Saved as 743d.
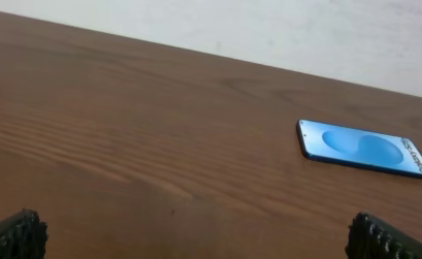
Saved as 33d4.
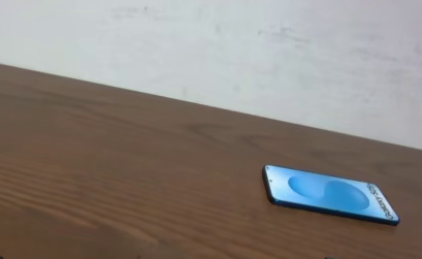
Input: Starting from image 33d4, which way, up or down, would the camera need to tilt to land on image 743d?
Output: Down.
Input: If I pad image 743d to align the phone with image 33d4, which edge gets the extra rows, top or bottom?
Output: Top.
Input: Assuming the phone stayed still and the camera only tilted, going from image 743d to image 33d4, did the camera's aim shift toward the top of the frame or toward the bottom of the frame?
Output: Toward the top of the frame.
